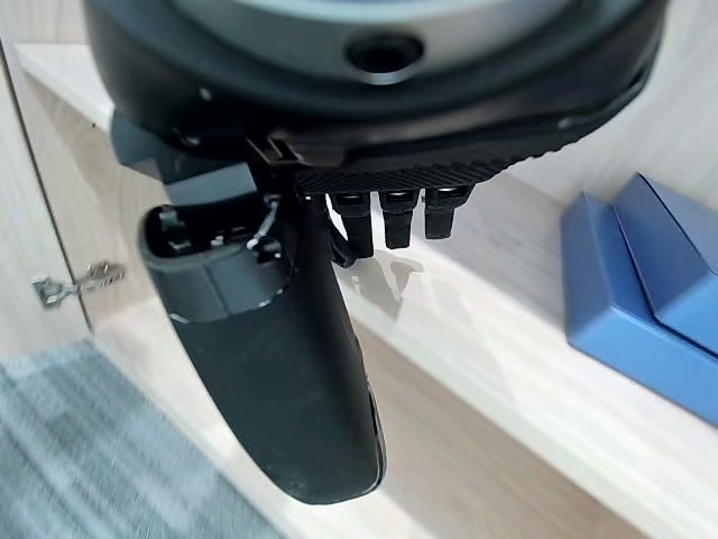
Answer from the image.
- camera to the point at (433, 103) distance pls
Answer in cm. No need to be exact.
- Maybe 5 cm.
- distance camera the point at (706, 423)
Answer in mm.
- 181 mm or so.
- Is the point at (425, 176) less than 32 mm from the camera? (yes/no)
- no
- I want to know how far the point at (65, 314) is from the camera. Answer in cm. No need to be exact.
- It's roughly 45 cm from the lens.
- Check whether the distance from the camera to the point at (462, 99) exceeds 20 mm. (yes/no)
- yes
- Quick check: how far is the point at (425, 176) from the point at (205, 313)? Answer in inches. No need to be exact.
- They're about 2 in apart.
